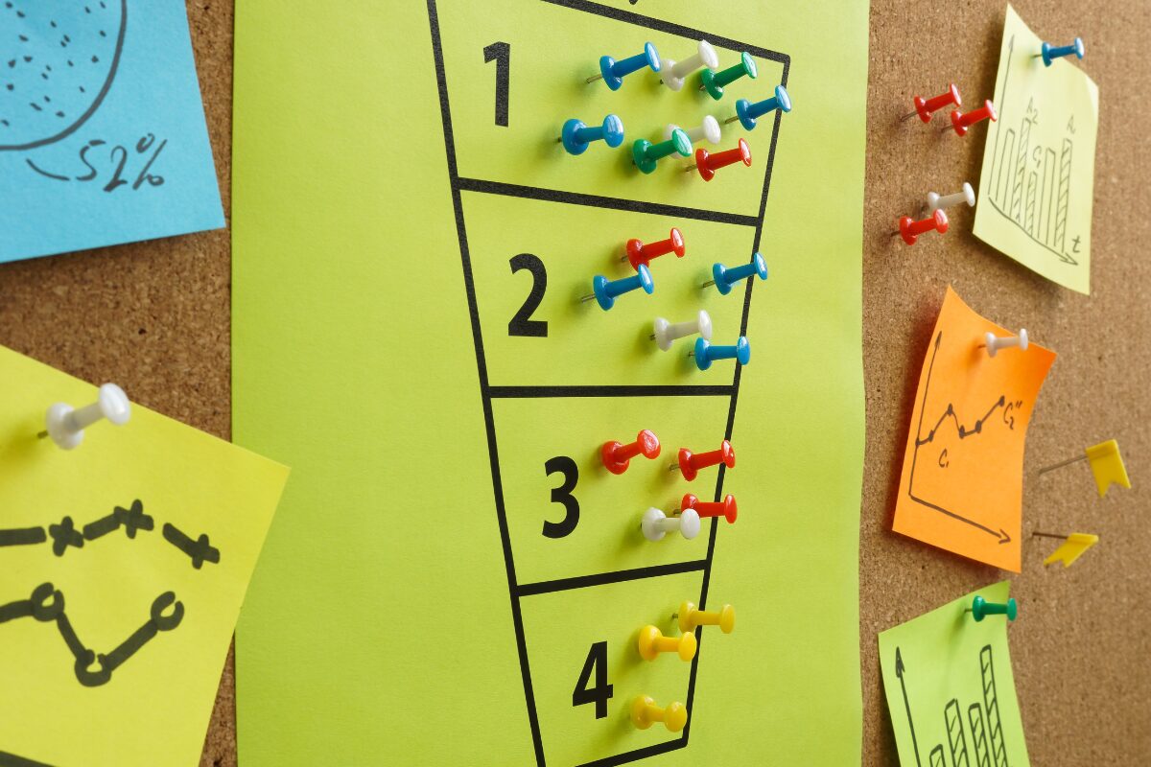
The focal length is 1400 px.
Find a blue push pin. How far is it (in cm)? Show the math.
Position in the image: (625, 67)
Edges: (587, 81), (658, 54)
Size in pixels = √((658 - 587)² + (81 - 54)²) = 76 px
Physical size ≈ 1.9 cm
Distance = focal length × physical size / size in pixels = 1400 × 1.9 / 76 = 35.0 cm
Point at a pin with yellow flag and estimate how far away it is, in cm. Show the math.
Position in the image: (1100, 466)
Edges: (1040, 469), (1126, 469)
Size in pixels = 1126 - 1040 = 86 px
Physical size ≈ 3.1 cm
Distance = focal length × physical size / size in pixels = 1400 × 3.1 / 86 = 50.5 cm
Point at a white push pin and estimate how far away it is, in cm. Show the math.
Position in the image: (86, 416)
Edges: (38, 437), (127, 398)
Size in pixels = √((127 - 38)² + (437 - 398)²) = 97 px
Physical size ≈ 2.0 cm
Distance = focal length × physical size / size in pixels = 1400 × 2.0 / 97 = 28.9 cm
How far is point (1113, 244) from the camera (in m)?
0.536
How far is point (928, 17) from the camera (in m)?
0.450
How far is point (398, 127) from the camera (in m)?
0.335
